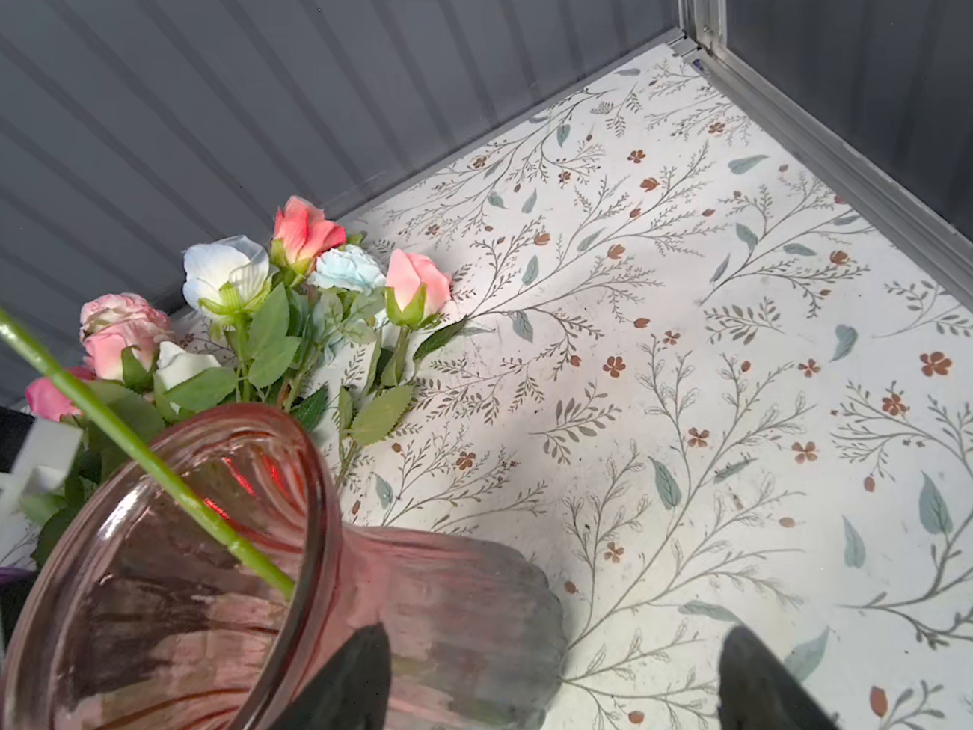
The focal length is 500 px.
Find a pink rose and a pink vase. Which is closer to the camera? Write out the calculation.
Pink rose: at (307, 234), depth ≈ 44.5 cm
Pink vase: at (163, 651), depth ≈ 15.4 cm
Depths: 15.4 < 44.5
Closer to the camera: pink vase
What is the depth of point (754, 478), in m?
0.30
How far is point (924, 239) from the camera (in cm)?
37.2
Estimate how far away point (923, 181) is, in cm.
39.6
